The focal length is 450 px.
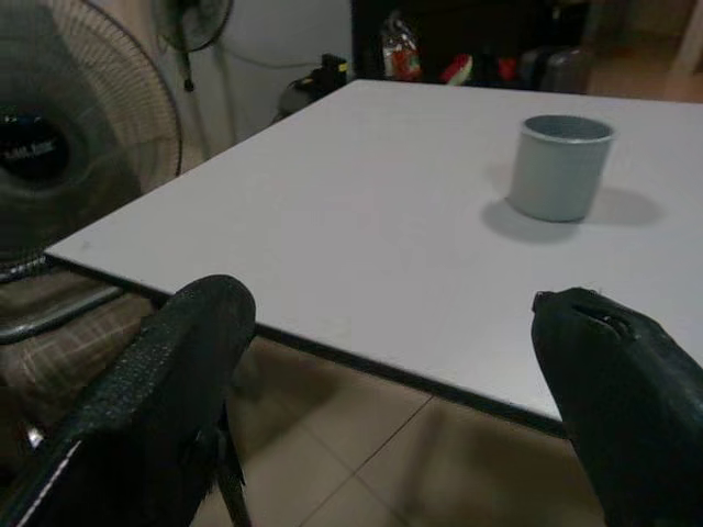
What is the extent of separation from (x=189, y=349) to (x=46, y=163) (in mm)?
743

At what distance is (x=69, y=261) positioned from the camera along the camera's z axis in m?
0.403

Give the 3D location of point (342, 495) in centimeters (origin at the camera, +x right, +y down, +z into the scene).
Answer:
(-2.4, 44.6, 86.1)

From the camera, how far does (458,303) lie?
322 mm

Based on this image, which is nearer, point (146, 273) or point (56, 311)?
point (146, 273)

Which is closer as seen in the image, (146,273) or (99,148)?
(146,273)

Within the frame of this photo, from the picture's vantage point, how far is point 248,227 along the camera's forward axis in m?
0.428

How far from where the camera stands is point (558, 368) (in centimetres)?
8.6

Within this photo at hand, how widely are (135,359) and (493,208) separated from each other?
40.8cm

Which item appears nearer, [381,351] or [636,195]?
[381,351]

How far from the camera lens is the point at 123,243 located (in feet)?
1.387

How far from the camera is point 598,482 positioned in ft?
0.239

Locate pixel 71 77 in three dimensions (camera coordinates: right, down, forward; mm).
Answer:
(-417, -275, 658)

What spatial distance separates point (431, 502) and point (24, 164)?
0.872 meters

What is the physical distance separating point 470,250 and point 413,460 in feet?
2.183

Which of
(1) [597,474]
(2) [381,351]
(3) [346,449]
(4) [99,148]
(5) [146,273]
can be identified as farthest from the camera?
(3) [346,449]

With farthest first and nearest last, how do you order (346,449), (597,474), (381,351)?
(346,449), (381,351), (597,474)

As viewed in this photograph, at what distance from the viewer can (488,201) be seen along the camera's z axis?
1.452ft

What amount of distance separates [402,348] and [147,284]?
21.6 centimetres

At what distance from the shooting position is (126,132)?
2.401ft

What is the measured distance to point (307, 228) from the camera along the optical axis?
42.1 cm

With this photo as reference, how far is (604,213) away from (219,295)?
41.9 cm

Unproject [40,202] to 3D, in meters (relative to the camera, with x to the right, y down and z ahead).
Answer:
(-0.469, -0.091, 0.666)
